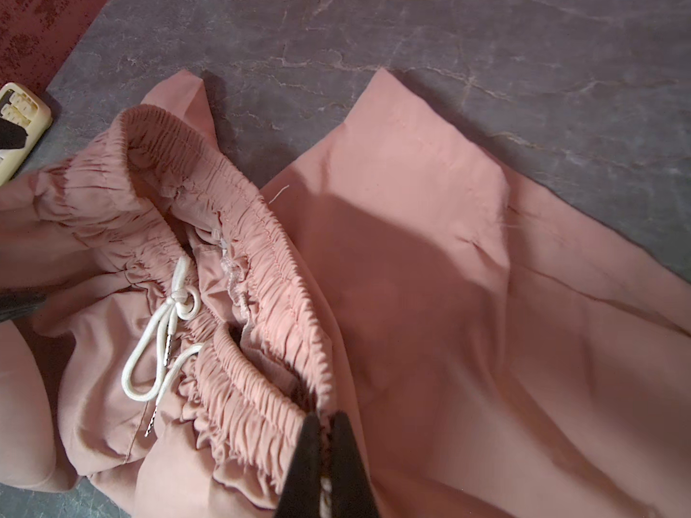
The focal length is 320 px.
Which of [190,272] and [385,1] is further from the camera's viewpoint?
[385,1]

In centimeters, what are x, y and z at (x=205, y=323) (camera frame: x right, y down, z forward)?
(-8.2, 3.5, 18.5)

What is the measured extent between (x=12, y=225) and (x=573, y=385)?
28.4cm

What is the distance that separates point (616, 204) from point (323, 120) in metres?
0.198

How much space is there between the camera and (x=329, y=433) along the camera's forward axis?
86 millimetres

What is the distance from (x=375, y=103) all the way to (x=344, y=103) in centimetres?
3.5

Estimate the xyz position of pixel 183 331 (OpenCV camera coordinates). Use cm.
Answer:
(-9.6, 4.0, 18.5)

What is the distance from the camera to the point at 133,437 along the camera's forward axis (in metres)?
0.191

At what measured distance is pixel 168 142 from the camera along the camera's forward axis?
0.171 m

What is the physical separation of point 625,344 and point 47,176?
288mm

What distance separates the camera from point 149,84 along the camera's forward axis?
1.153ft

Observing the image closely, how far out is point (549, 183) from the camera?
0.200 m

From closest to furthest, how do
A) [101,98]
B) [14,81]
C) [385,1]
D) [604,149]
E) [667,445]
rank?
[667,445] < [604,149] < [385,1] < [101,98] < [14,81]

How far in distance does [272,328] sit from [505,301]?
129 millimetres

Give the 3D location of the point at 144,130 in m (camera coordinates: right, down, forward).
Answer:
(-0.108, -0.064, 0.163)

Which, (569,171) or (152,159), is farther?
(569,171)

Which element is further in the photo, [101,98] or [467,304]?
[101,98]

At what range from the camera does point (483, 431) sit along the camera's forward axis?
0.171 m

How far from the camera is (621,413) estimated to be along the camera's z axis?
0.536 feet

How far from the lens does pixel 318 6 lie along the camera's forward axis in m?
0.301

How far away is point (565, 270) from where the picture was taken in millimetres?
186

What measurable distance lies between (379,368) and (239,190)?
123mm

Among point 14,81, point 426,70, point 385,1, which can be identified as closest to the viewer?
point 426,70
